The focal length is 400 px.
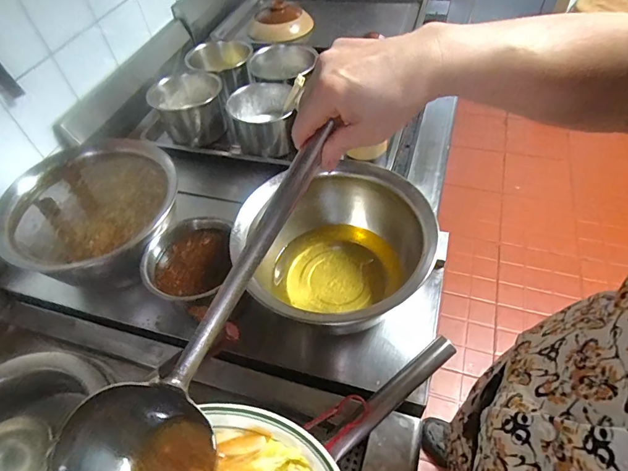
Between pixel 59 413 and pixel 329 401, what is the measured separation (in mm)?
450

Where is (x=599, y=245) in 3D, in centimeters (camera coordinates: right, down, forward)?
(110.9, 4.0, 157.4)

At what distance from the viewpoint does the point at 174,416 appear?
1.256 feet

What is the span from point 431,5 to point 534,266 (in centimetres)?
102.7

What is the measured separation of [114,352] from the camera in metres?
0.69

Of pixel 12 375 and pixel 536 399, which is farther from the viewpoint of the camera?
pixel 12 375

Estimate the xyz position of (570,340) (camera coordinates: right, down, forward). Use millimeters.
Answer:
(189, 77, 299)

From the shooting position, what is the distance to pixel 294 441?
38.9 centimetres

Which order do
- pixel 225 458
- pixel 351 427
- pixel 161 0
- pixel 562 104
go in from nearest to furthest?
pixel 562 104 < pixel 225 458 < pixel 351 427 < pixel 161 0

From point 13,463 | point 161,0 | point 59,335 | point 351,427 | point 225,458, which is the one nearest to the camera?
point 225,458

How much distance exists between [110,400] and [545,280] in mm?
1588

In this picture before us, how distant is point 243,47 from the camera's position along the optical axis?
39.84 inches

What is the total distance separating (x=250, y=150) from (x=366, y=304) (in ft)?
1.46

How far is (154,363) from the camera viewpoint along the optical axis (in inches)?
26.02

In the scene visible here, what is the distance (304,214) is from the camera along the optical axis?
690mm

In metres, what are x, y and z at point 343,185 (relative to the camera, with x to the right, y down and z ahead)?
(0.048, -0.083, 0.666)

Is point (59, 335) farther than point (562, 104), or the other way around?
point (59, 335)

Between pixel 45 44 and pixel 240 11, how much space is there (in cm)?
61.5

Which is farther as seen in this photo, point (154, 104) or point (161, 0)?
point (161, 0)

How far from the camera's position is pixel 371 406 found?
52.9cm

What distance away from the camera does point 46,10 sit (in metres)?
1.08

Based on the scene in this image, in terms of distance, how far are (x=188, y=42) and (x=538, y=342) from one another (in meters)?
1.20

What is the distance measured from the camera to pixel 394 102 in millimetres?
316
